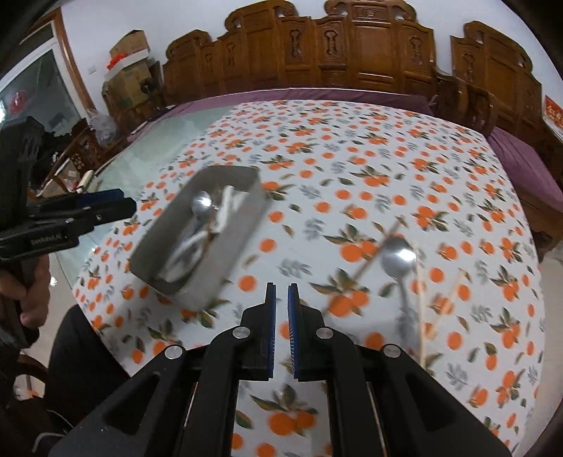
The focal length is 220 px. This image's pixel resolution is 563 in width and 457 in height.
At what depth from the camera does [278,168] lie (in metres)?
0.379

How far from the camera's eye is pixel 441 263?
21.5 centimetres

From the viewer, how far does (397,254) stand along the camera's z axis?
8.79 inches

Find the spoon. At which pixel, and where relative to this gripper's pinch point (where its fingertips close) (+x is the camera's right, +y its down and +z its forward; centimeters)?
[399,260], offset (13.6, -1.0, 9.2)

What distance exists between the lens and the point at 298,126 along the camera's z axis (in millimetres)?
477

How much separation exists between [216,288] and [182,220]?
5.58 inches

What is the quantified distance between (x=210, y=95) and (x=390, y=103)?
1.300 m

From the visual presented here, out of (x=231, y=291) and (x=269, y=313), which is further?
(x=231, y=291)

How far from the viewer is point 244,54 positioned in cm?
106.1

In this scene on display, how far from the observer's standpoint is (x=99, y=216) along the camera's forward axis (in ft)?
0.423

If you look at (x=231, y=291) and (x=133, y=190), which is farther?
(x=133, y=190)

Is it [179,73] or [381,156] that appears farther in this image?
[179,73]

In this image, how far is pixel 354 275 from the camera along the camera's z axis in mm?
234

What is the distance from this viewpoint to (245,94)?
116.7 centimetres

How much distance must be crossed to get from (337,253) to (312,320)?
175mm

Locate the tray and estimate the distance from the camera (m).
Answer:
(225, 243), 0.246 m

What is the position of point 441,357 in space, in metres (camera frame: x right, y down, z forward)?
(0.169, 0.126, 0.153)

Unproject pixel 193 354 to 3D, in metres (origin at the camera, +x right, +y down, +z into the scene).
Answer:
(-0.033, 0.045, 0.069)

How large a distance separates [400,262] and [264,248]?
170 millimetres
